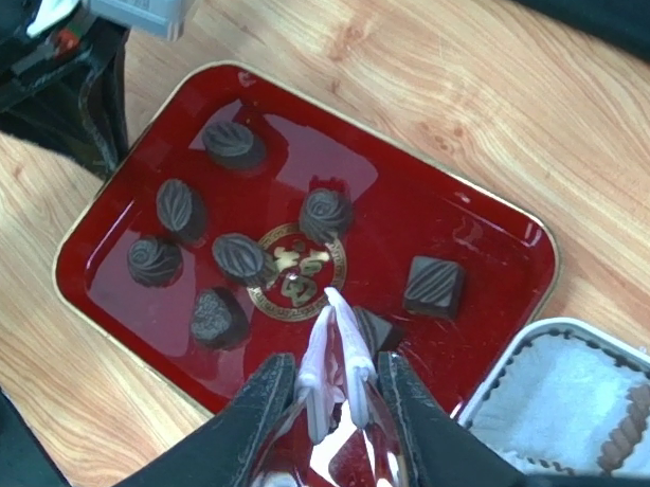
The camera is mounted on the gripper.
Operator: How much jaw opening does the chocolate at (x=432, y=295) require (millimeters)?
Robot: 27 millimeters.
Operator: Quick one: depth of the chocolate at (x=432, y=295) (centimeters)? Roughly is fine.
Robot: 34 centimeters.
